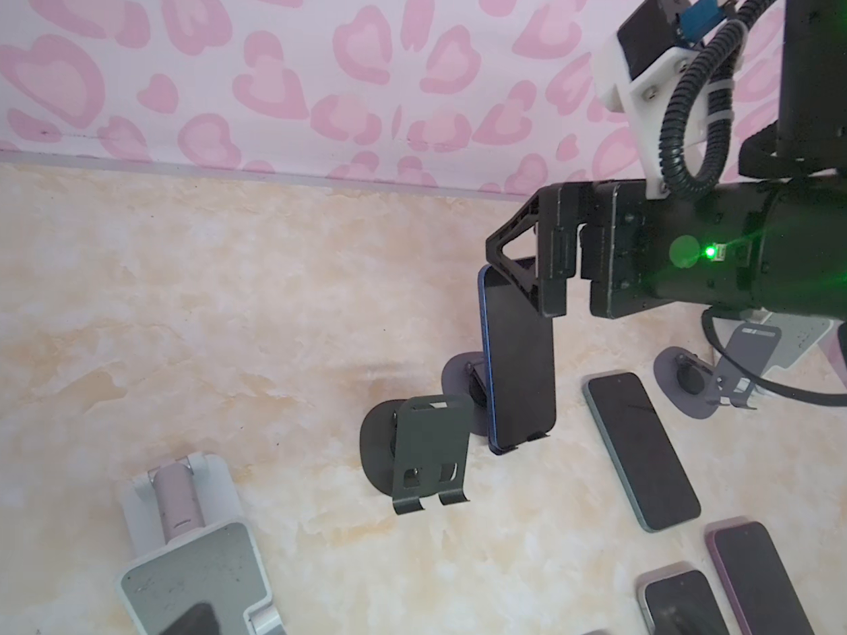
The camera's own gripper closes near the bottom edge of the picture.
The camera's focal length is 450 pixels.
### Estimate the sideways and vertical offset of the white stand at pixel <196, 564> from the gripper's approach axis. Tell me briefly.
Move the gripper 12.5 cm left and 10.5 cm down.

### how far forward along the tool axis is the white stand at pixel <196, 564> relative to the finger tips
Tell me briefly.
11.2 cm or so.

